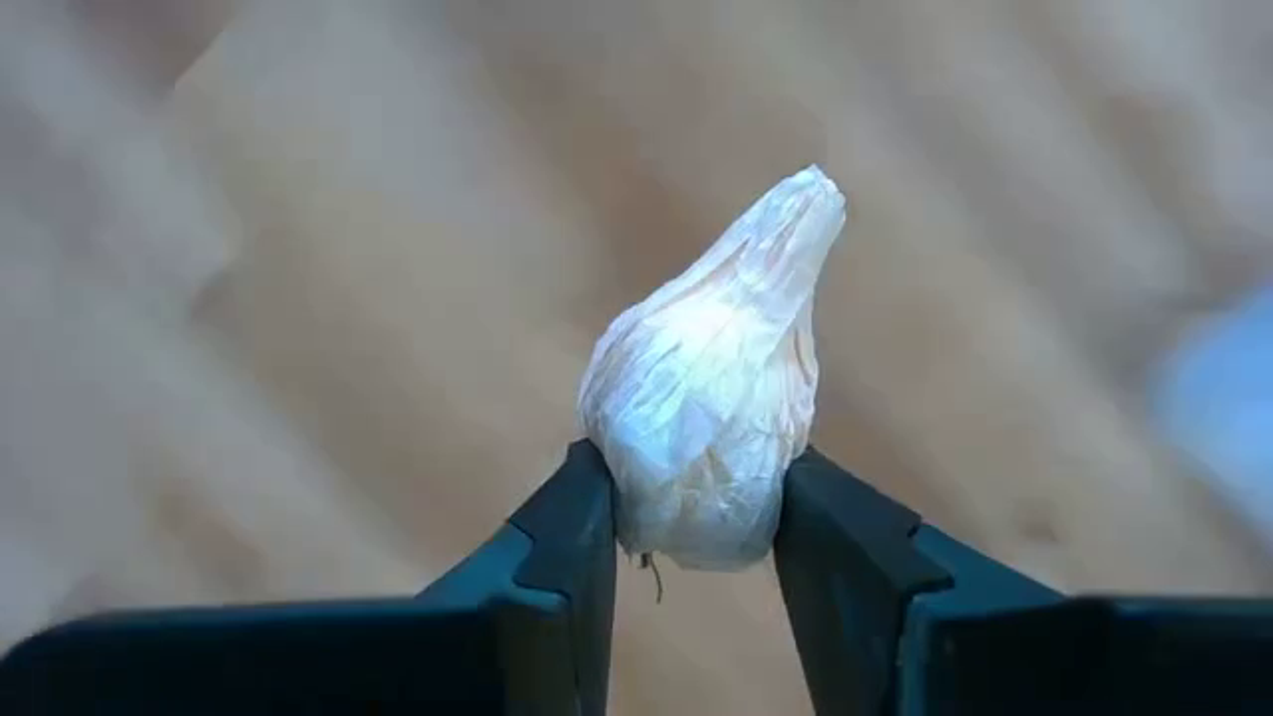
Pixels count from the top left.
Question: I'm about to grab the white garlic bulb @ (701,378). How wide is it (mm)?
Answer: 35

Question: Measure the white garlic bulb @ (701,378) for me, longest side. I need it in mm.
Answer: 54

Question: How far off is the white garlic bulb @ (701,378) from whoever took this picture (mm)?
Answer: 94

